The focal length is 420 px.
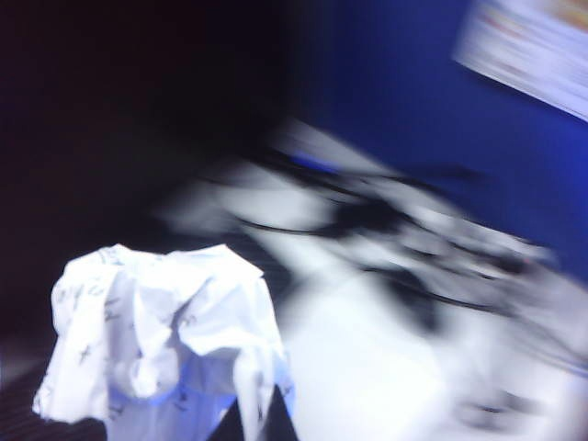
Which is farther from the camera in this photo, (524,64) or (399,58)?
(399,58)

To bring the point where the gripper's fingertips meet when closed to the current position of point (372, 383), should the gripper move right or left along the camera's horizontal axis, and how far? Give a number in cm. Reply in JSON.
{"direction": "right", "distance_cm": 8.9}

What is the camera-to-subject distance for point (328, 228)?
60.2cm

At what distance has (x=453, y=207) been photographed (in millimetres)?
658

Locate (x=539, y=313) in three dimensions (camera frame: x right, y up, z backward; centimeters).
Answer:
(30.5, -11.8, -53.8)

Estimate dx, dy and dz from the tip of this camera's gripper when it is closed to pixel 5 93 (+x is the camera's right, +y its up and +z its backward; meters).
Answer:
(-0.172, 0.116, -0.159)

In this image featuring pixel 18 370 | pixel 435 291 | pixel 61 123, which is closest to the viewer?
pixel 61 123

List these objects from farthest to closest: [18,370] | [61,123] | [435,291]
[435,291] → [18,370] → [61,123]

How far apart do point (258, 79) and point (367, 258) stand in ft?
0.911

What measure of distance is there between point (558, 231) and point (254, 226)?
0.435m

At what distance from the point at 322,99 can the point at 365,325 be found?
1.484 feet

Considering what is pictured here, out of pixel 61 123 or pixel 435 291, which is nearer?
pixel 61 123

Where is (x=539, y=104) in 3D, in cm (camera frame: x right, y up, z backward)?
(29.4, 14.5, -51.8)

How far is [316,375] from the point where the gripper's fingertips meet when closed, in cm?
40.8

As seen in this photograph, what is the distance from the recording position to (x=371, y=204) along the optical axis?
633 millimetres

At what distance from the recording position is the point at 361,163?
0.732 meters

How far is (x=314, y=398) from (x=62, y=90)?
38.0 cm

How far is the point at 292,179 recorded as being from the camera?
2.189ft

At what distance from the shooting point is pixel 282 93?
1.586ft

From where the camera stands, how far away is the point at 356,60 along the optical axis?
67.6 cm

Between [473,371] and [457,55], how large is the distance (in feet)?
1.309

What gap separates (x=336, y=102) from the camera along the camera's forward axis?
2.506 feet

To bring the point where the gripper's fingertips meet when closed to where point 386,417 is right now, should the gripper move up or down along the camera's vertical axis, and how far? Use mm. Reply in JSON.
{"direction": "down", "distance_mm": 175}

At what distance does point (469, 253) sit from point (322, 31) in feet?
1.378

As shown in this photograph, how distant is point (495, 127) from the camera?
1.893ft

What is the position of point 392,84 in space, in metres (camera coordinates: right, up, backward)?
(0.142, 0.216, -0.655)

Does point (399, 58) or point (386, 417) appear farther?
point (399, 58)
